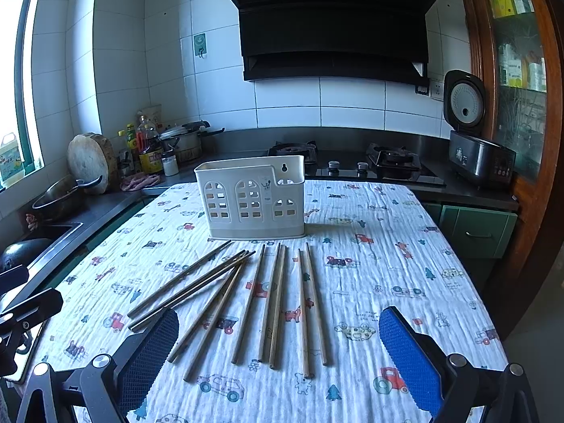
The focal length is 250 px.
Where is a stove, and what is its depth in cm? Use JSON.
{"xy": [360, 166], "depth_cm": 83.7}
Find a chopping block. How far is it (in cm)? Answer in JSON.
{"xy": [86, 160], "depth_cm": 80.9}
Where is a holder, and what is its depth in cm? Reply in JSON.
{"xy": [253, 200], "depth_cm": 43.1}
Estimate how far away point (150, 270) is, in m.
0.410
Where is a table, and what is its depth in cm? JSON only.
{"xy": [438, 288], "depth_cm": 32.0}
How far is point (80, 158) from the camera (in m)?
0.816
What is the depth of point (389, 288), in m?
0.335
